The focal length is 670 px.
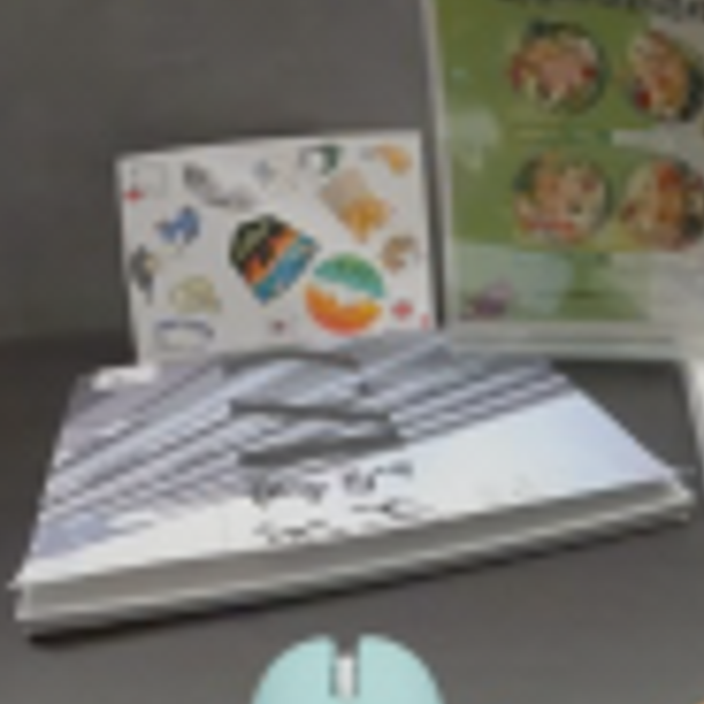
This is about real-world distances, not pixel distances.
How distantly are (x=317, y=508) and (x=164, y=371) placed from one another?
0.191 meters

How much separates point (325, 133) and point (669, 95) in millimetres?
239

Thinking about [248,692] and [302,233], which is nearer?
[248,692]

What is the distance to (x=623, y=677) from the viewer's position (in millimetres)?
206

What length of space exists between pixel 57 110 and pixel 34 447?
27.3 cm

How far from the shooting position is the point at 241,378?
411mm

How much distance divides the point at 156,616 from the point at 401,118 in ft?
1.210

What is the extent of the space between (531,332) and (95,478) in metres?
0.284

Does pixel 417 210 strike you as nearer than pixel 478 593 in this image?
No

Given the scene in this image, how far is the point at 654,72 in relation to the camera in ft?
1.178

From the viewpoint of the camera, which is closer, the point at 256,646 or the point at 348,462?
the point at 256,646

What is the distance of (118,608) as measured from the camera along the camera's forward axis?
0.779 ft

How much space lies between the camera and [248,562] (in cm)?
25.1

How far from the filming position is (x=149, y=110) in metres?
0.469

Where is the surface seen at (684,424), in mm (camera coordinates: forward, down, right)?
(372, 36, 203)

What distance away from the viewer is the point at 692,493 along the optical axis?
0.308 m

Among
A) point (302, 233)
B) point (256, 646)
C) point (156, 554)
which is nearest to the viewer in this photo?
point (256, 646)

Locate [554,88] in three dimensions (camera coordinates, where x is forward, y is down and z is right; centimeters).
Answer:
(37.3, -16.6, 12.1)

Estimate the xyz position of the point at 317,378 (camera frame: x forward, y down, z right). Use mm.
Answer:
(407, 16, -21)

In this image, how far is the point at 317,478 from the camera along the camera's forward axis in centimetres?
30.5

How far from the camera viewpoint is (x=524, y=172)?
0.395m

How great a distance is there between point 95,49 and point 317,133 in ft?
0.609

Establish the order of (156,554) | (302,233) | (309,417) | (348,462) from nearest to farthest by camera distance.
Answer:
(156,554) → (348,462) → (309,417) → (302,233)
